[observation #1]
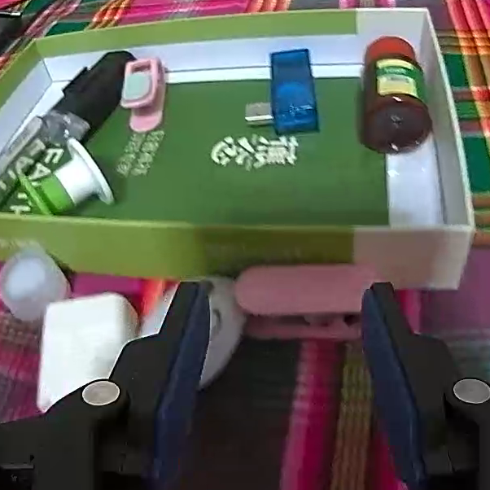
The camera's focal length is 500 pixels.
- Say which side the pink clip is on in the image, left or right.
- left
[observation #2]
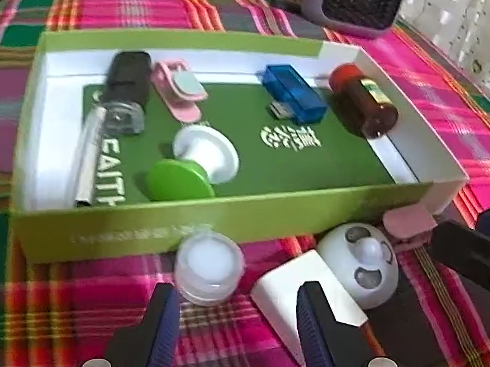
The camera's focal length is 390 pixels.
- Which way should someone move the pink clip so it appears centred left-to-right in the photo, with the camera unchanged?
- left
